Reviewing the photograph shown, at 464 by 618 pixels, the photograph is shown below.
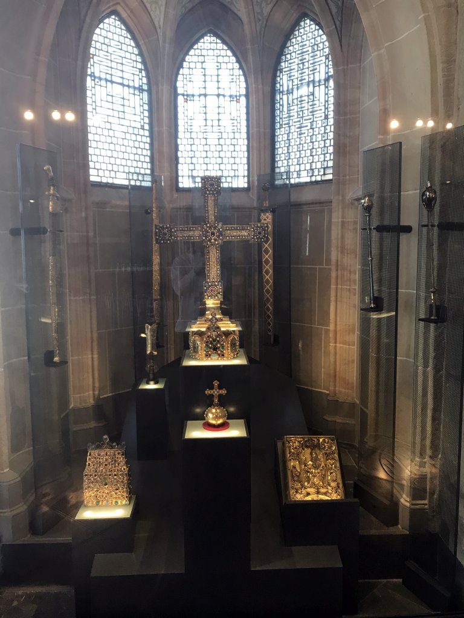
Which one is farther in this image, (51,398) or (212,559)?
(51,398)

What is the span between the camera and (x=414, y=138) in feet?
11.7

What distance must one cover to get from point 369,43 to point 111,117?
3034 millimetres

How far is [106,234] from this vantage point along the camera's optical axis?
548 cm

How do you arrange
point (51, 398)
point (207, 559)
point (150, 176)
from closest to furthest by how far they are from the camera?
point (207, 559), point (51, 398), point (150, 176)

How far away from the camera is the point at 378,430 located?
3.88 metres

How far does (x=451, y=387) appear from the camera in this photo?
3082 millimetres

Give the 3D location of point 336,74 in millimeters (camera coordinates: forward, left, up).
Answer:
(5281, -1086, 2432)

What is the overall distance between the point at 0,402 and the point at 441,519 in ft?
9.97

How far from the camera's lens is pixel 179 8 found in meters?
5.79

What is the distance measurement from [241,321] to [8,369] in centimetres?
238

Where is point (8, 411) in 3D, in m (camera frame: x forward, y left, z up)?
(3.64, 1.59, -0.73)

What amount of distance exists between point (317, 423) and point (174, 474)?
246 centimetres

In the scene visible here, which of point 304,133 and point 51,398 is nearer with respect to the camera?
point 51,398

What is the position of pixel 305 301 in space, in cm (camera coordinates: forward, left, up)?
(586, -84, 9)

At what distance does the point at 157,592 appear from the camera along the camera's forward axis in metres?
2.92

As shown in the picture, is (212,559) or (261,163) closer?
(212,559)

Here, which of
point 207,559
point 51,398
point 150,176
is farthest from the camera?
point 150,176

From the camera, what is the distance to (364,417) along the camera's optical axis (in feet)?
13.4

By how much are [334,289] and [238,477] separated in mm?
3076

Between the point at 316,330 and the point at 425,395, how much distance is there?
2.47m

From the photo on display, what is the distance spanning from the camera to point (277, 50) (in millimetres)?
5977

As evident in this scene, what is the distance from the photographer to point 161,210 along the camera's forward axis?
17.7 feet
